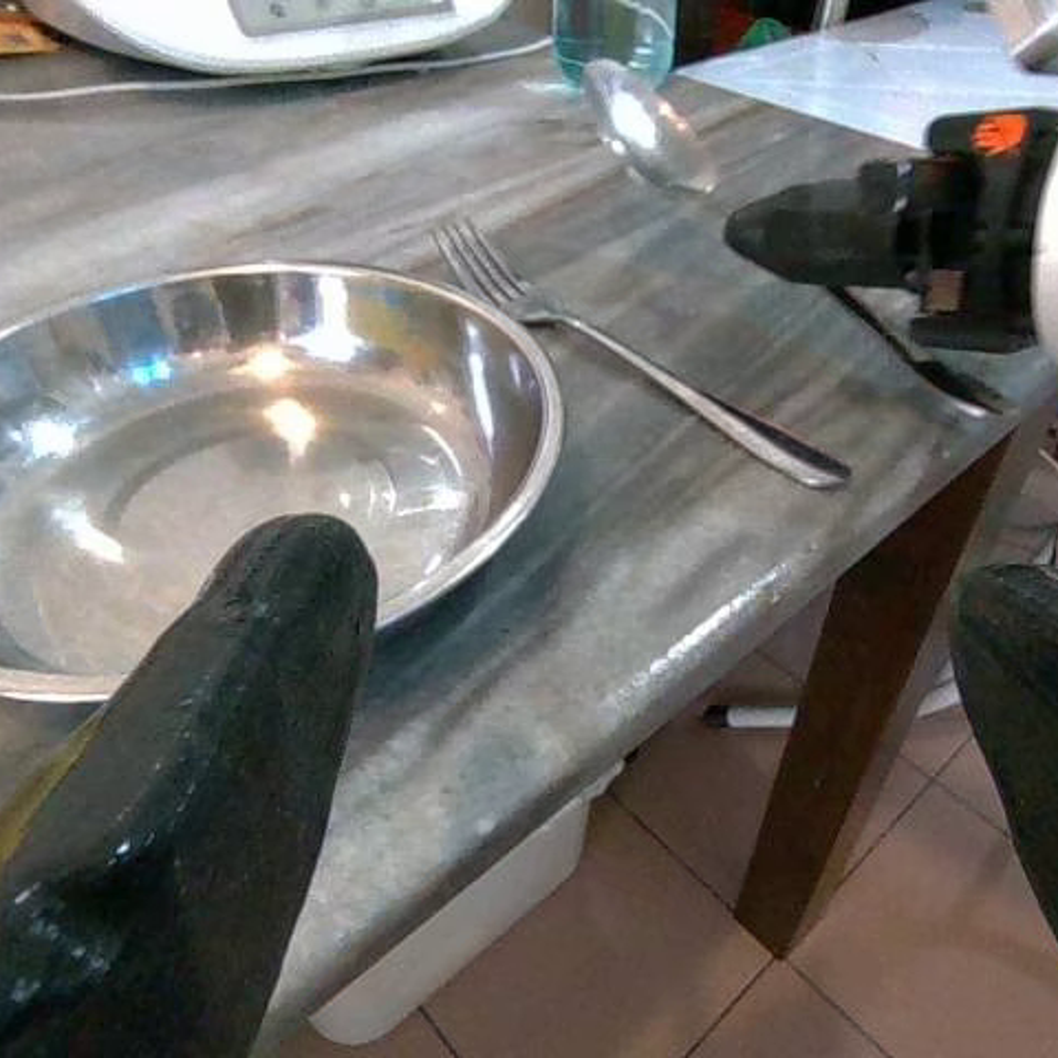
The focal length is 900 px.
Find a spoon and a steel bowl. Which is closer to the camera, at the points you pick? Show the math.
Spoon: at (649, 133), depth ~ 30.5 cm
Steel bowl: at (84, 457), depth ~ 23.3 cm
Compare the depths: 23.3 < 30.5
Answer: steel bowl
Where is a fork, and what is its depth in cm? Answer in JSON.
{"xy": [481, 270], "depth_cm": 33.5}
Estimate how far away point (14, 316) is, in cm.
30.0
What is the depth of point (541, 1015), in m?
0.814
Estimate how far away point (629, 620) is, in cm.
21.2
